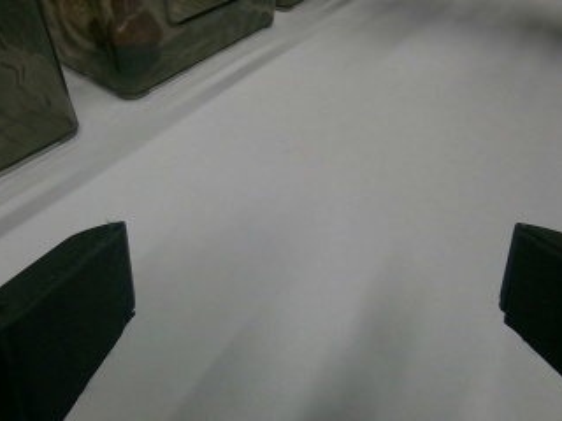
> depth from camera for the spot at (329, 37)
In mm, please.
301 millimetres.
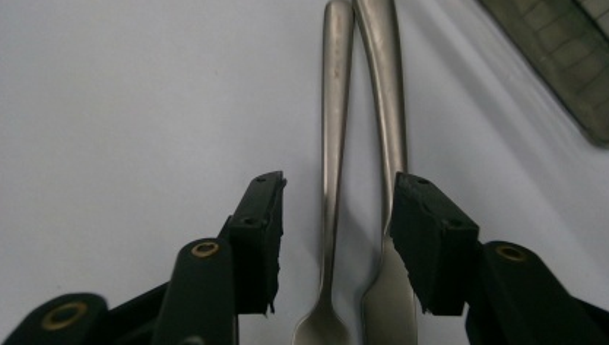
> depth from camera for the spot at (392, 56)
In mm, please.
133 millimetres.
